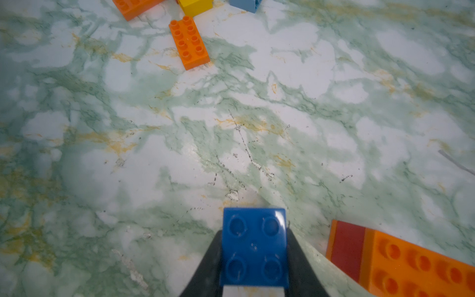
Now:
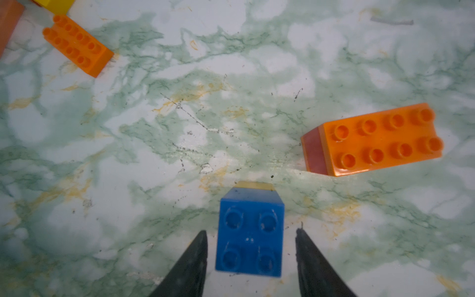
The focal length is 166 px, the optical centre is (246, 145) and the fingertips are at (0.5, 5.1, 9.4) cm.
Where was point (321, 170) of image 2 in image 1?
[341, 266]
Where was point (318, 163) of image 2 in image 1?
[342, 258]
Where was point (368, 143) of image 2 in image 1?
[416, 279]
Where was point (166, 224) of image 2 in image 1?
[172, 224]
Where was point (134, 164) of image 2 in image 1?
[176, 154]
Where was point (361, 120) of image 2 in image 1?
[415, 251]
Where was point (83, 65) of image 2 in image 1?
[185, 58]
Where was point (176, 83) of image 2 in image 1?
[245, 108]
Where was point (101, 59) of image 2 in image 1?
[199, 60]
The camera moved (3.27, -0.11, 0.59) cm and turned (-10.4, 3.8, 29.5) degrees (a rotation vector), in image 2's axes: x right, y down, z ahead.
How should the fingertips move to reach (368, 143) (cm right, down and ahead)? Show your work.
Same point in image 1: (416, 279)
Lens distortion: small
Without the rotation = (416, 279) rotated by (10.4, -3.8, -29.5) degrees = (415, 149)
Shift in x = 415 - 368 = 47 px
Pixels from centre = 415 - 246 = 169 px
Depth = (focal length × move right - pixels from centre × move ahead) / shift = (166 × 3.27 - 169 × 0.59) / 47 = (542.82 - 99.71) / 47 = 443.11 / 47 = 9.4 cm
Right of the camera = (x - centre x) × depth / focal length = (368 - 246) × 9.4 / 166 = 6.9 cm
Down from the camera = (y - centre y) × depth / focal length = (143 - 145) × 9.4 / 166 = -0.1 cm
Offset = (right, down, depth) - fingertips = (6.9, -0.1, 9.4) - (0.5, 5.1, 9.4) = (6.4, -5.2, 0.0) cm
Would closing now pinch that exact spot? no
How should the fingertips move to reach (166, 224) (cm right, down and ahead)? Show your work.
Same point in image 1: (172, 224)
Lens distortion: small, but non-square pixels can throw off triangulation
Depth by eye ≈ 15.8 cm
Right of the camera ≈ -7.7 cm
Down from the camera ≈ 7.1 cm
Offset = (right, down, depth) - fingertips = (-7.7, 7.1, 15.8) - (0.5, 5.1, 9.4) = (-8.2, 2.0, 6.4) cm
Would closing now pinch that exact spot? no
